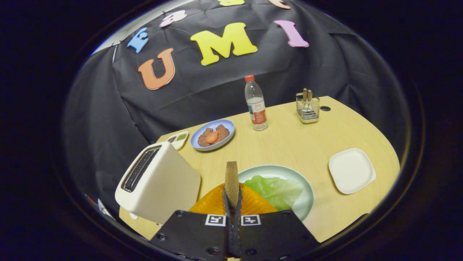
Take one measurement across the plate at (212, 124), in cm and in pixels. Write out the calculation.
Physical span ≈ 21.4 cm
Opposite edges: (192, 146), (234, 124)
Apparent span = √((234 - 192)² + (146 - 124)²) = 47 px
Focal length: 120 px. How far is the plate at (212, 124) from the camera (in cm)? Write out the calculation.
Depth = focal length · physical span / apparent span = 120 · 21.4 / 47 = 54.6 cm
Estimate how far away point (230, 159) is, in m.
0.365
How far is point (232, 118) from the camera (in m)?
0.662
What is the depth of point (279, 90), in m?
0.662
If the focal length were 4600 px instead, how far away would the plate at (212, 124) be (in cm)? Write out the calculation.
Depth = focal length · physical span / apparent span = 4600 · 21.4 / 47 = 2094.5 cm
